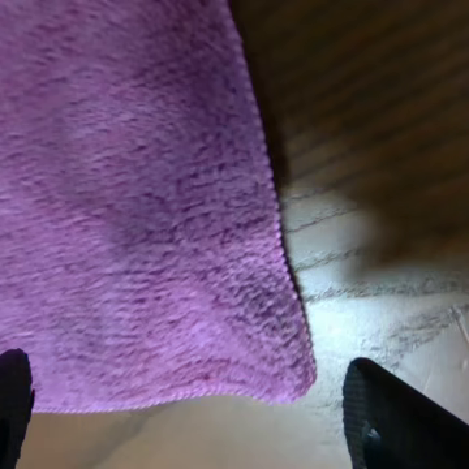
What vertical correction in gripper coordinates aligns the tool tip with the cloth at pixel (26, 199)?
25 mm up
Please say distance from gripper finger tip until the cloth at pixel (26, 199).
approx. 77 mm
